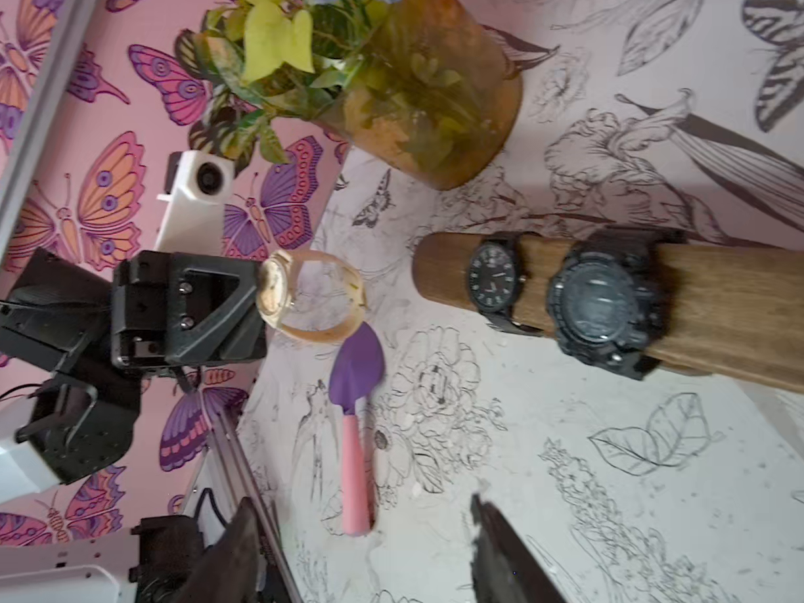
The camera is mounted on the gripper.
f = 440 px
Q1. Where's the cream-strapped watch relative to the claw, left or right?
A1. left

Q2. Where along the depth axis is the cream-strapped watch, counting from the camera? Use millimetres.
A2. 246 mm

